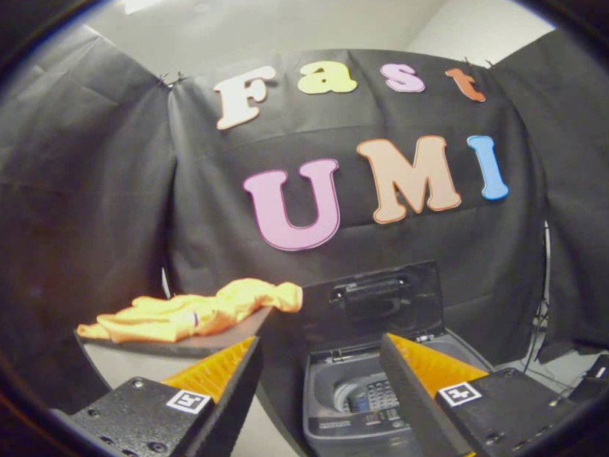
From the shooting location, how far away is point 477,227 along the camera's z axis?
27.36 inches

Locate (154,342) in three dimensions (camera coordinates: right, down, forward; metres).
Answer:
(-0.203, 0.166, 0.239)

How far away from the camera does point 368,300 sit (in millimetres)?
502

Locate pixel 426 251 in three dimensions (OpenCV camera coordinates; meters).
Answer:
(0.388, 0.082, 0.703)

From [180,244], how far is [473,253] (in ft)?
3.34

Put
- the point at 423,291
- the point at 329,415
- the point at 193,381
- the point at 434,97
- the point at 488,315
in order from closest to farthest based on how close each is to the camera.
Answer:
the point at 193,381, the point at 329,415, the point at 423,291, the point at 488,315, the point at 434,97

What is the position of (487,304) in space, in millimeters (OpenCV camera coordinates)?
(666, 310, 658)

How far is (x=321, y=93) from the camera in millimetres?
766

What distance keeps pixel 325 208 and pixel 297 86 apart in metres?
0.56

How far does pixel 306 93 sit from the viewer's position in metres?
0.77

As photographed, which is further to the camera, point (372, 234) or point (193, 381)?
point (372, 234)

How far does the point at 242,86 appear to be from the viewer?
2.616 feet

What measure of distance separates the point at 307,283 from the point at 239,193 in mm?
399

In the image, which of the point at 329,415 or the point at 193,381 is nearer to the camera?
the point at 193,381

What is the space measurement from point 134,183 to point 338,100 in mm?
766

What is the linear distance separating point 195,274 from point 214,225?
0.662 feet

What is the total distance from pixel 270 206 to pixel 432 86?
0.90 metres

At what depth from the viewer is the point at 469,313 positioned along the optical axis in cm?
66.2

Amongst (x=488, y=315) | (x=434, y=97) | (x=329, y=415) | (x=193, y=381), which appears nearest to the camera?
(x=193, y=381)

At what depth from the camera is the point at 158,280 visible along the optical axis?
0.68m

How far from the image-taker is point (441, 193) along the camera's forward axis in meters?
0.70

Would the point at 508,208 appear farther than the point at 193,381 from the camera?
Yes

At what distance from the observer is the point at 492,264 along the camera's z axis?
0.67 meters
